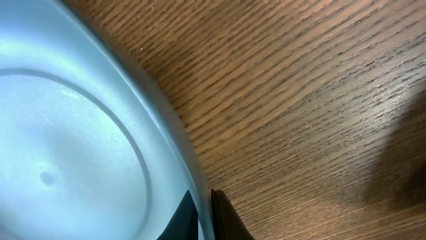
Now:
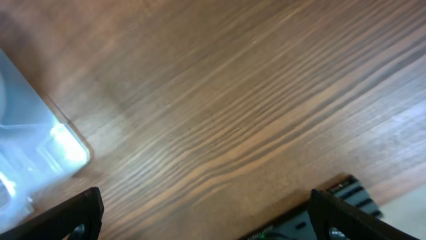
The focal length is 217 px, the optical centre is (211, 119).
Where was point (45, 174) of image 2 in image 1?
out of view
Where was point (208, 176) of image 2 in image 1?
out of view
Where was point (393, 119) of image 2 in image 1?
out of view
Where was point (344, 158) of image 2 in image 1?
out of view
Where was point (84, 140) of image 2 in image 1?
out of view
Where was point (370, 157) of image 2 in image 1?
out of view
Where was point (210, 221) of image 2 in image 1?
out of view
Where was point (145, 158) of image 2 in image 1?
out of view
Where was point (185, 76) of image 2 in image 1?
out of view
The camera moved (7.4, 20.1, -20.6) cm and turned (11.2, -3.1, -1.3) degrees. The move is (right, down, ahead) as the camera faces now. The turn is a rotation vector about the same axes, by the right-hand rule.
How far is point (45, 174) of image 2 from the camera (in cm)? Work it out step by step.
Match in image 1: out of view, so can't triangulate
Depth by eye ≈ 37.0 cm
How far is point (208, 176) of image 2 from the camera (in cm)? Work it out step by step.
Match in image 1: out of view, so can't triangulate
Depth by eye ≈ 32.6 cm
